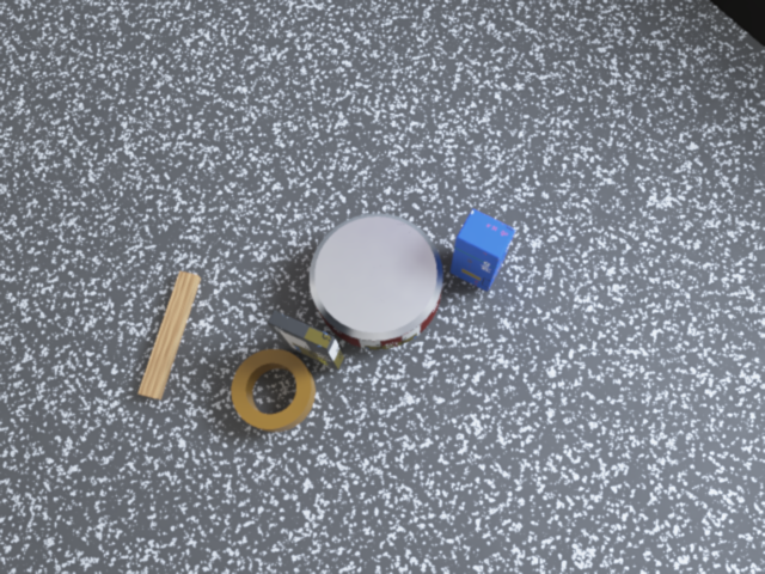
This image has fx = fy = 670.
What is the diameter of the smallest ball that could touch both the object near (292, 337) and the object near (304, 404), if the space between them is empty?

0.5 centimeters

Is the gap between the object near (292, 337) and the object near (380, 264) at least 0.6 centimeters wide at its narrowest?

yes

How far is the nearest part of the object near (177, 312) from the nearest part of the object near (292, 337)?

7.1 centimeters

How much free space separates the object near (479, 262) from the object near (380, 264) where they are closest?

0.8 centimeters

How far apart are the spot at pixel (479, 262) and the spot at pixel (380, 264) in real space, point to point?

6.2 centimeters

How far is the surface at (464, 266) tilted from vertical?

0 deg

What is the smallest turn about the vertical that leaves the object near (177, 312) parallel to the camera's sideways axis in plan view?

77 deg

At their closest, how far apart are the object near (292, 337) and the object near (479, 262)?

9.2 centimeters

